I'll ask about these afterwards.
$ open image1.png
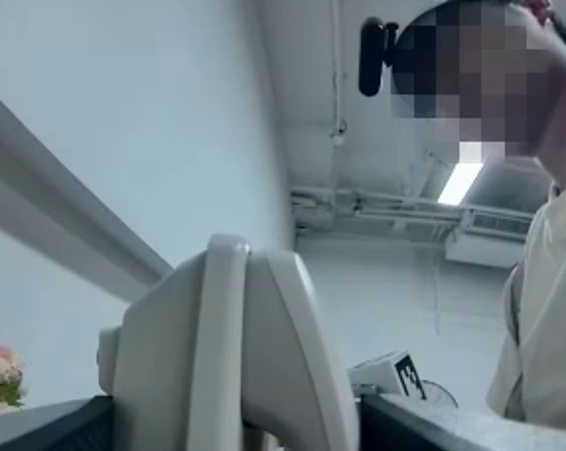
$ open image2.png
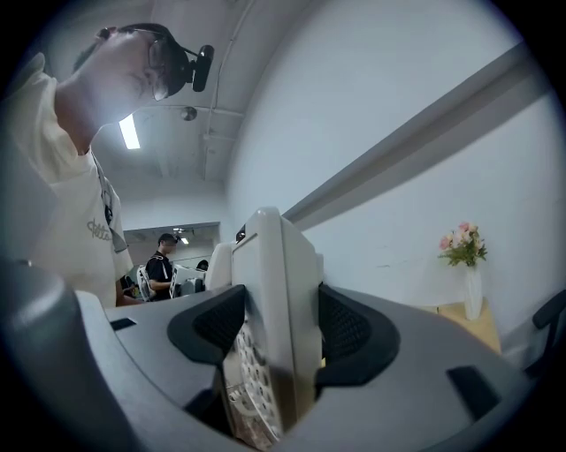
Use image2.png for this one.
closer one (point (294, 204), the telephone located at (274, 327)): The telephone located at (274, 327)
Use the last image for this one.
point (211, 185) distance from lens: 3.13 m
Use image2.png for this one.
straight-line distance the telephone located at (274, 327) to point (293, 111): 1.11 m
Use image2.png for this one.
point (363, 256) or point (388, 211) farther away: Point (363, 256)
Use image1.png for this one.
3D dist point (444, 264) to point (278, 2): 2.96 m
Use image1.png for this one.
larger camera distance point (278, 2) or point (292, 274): Point (278, 2)
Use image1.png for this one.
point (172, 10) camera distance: 0.85 m
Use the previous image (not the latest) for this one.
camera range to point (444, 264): 3.15 m
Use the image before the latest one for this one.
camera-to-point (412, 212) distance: 2.93 m
